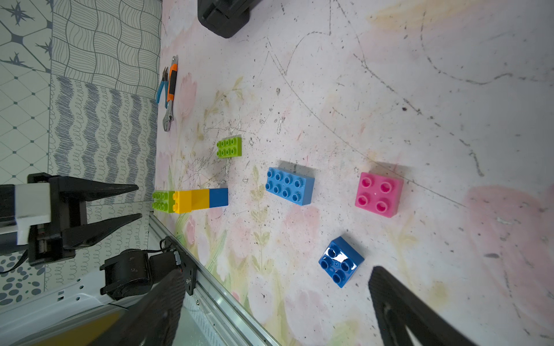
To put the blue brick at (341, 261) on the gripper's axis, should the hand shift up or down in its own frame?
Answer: down
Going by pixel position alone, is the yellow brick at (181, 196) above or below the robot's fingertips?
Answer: Above.
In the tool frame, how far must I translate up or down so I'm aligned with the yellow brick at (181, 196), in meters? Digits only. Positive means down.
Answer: +0.080
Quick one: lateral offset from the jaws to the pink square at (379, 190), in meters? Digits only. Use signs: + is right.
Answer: +0.093
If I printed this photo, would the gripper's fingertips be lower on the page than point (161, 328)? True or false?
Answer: False.
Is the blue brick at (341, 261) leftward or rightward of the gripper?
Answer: right
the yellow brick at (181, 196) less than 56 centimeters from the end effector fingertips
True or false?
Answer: True.
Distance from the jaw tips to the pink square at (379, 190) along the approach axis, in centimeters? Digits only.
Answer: 8.5
